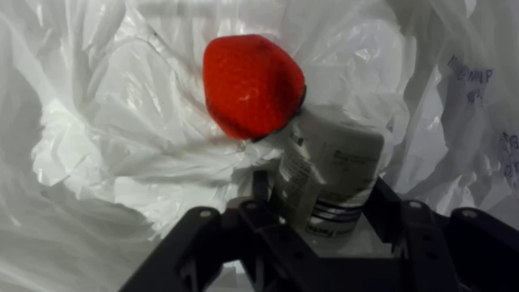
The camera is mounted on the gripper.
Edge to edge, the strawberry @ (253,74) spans 0.044m.
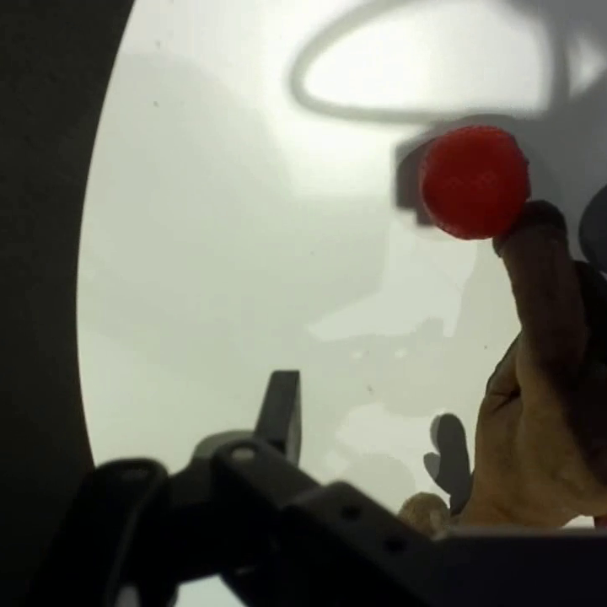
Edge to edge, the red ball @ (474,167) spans 0.041m.
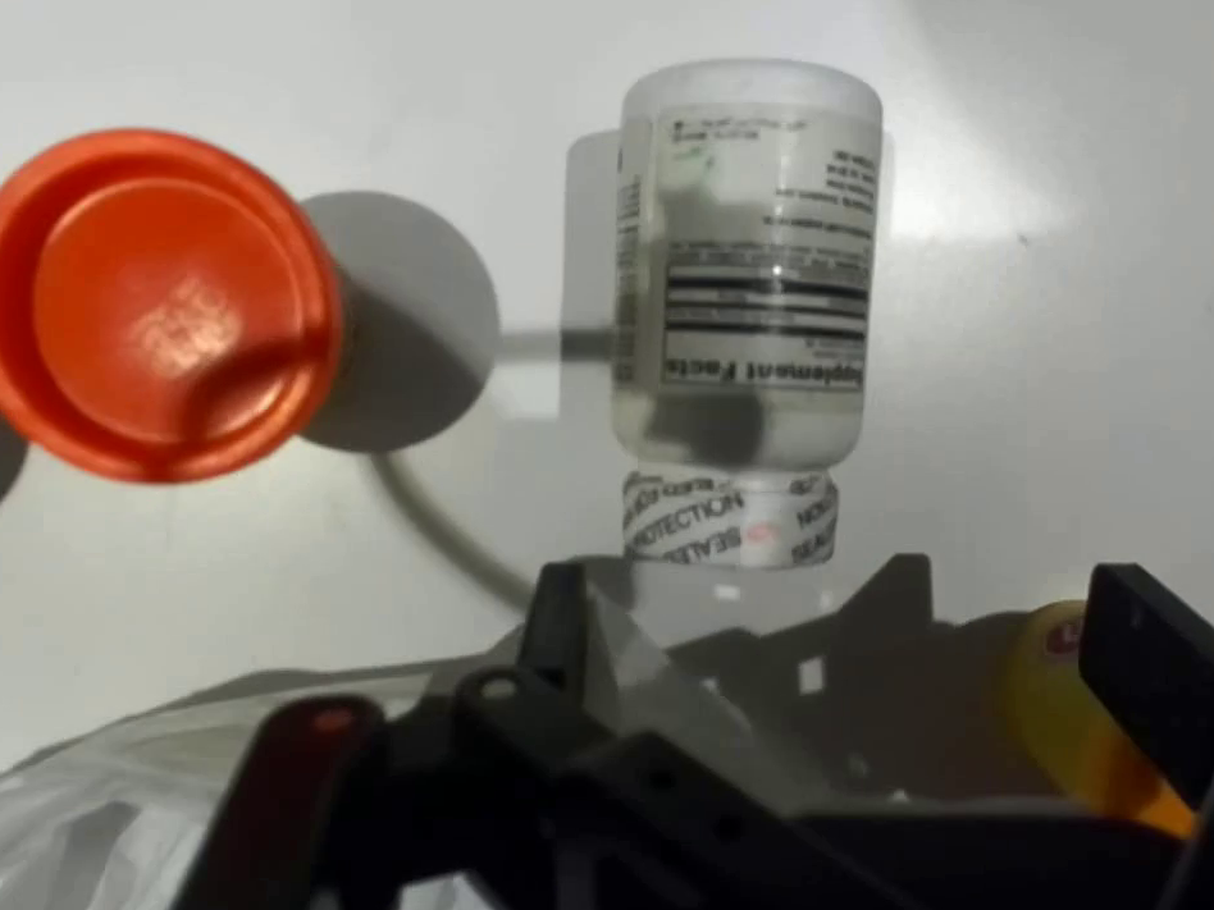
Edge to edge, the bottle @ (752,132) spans 0.045m.
